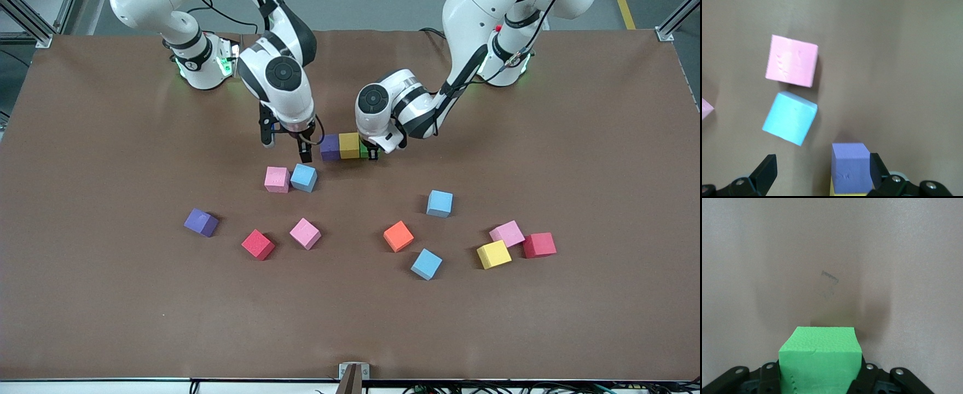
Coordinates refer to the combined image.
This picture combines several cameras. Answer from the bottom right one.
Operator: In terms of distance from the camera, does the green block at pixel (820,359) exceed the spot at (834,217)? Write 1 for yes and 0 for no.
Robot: 0
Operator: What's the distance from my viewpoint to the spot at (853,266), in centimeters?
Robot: Roughly 15.9 centimeters.
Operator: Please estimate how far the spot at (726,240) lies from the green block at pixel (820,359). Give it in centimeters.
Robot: Roughly 17.7 centimeters.
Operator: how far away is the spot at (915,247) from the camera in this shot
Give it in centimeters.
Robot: Roughly 14.5 centimeters.
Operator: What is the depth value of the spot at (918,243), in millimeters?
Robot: Roughly 144 millimeters.
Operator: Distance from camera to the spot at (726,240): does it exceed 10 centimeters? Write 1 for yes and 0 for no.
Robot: 1
